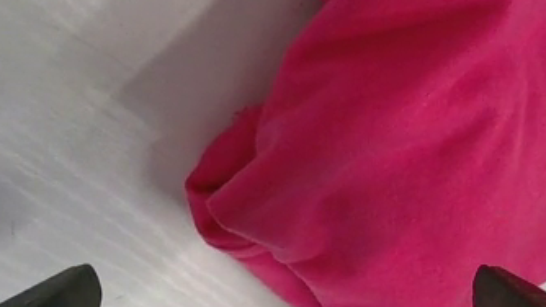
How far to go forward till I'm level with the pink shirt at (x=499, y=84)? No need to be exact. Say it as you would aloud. Three centimetres.
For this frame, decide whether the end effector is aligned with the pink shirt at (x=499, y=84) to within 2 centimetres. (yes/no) No.
